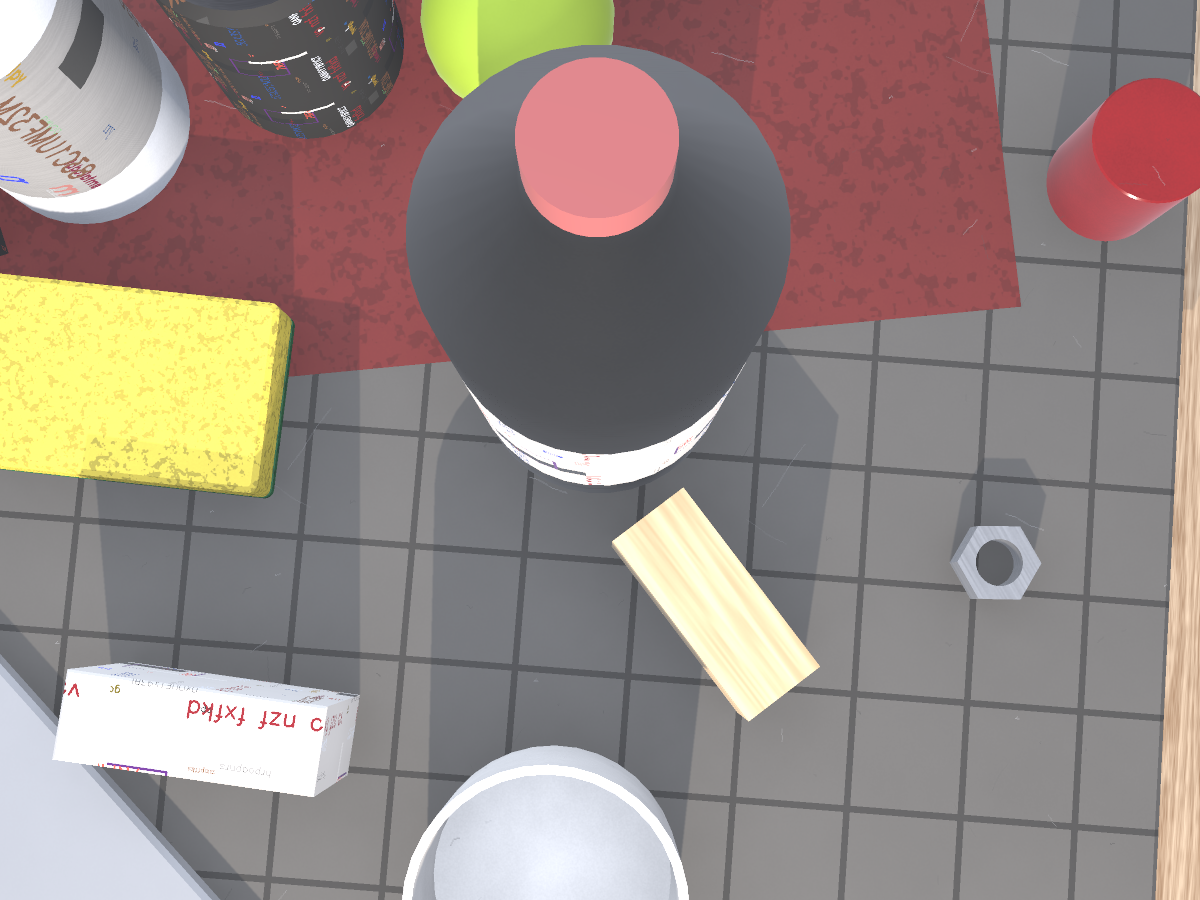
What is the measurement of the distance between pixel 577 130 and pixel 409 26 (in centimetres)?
34.3

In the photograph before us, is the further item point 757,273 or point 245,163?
point 245,163

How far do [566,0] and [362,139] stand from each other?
0.333 ft

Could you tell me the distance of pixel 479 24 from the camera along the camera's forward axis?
571mm

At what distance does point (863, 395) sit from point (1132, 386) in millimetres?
98

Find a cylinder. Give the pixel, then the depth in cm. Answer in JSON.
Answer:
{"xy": [1128, 160], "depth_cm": 56.6}

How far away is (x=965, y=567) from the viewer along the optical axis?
0.60m

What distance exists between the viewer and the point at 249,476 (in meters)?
0.58

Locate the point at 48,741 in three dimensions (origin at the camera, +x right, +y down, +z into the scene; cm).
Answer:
(-19.3, 10.2, 59.7)

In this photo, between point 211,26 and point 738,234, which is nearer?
point 738,234

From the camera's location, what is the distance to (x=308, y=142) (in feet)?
2.06

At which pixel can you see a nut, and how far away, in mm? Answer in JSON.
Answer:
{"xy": [1019, 555], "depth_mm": 603}

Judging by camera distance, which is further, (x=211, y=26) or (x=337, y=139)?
(x=337, y=139)

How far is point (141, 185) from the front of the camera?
60.9 cm

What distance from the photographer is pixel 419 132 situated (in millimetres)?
628

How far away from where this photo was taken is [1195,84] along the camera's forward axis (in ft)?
4.47

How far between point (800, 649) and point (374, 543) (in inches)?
6.28

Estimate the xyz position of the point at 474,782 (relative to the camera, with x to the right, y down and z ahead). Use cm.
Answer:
(-4.0, 10.6, 54.2)

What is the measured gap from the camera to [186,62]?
2.070 ft
